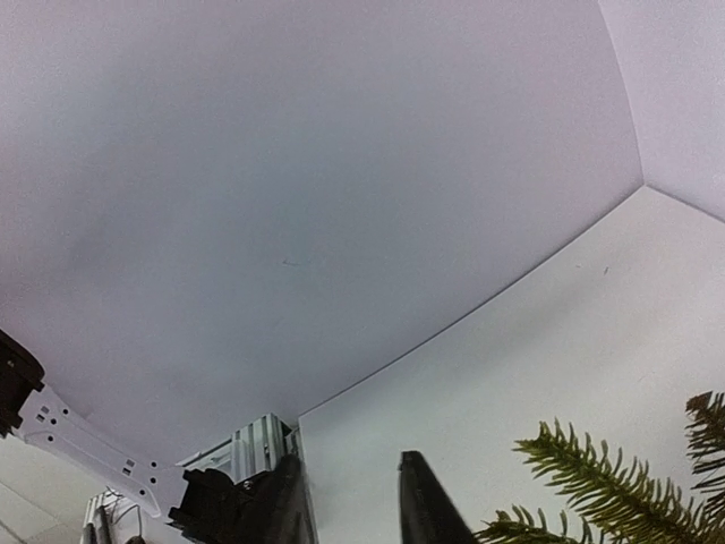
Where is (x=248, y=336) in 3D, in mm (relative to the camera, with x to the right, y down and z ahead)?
(-142, 84, 504)

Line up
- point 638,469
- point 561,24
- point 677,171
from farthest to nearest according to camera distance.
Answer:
1. point 677,171
2. point 561,24
3. point 638,469

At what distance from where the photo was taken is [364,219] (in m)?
0.465

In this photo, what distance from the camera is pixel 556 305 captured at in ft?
1.576

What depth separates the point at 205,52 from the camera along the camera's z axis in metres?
0.341

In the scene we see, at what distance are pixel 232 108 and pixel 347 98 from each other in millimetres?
124

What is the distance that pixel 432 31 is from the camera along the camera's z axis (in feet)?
1.239

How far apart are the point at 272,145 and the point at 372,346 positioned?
1.012 ft

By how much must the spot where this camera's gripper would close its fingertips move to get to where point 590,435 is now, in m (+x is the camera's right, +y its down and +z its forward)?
(0.246, 0.117, 0.236)

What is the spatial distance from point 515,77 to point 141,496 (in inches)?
25.43

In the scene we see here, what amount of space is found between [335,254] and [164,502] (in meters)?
0.349

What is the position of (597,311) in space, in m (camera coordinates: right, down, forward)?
(0.312, 0.049, 0.434)

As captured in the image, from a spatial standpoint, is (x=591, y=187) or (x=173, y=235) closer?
(x=173, y=235)

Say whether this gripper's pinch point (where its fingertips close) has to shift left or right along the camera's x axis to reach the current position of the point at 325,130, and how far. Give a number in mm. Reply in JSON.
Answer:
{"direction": "left", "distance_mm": 31}

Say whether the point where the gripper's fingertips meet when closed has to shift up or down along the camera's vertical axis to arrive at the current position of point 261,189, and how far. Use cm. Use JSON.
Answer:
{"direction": "up", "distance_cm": 14.5}

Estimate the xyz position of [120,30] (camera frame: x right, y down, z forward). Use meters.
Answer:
(-0.246, -0.255, 0.303)

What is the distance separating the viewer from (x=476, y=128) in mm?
442

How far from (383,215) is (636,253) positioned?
36.8 cm

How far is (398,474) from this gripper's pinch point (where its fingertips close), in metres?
0.386

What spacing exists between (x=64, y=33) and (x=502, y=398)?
2.150 feet

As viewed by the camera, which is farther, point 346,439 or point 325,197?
point 346,439

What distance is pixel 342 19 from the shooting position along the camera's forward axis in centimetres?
35.5

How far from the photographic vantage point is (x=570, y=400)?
1.225ft

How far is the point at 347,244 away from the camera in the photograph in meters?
0.474

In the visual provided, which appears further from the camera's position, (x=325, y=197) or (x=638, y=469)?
(x=325, y=197)

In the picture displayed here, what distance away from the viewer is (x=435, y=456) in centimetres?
41.7

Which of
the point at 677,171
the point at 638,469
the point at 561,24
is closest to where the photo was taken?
the point at 638,469
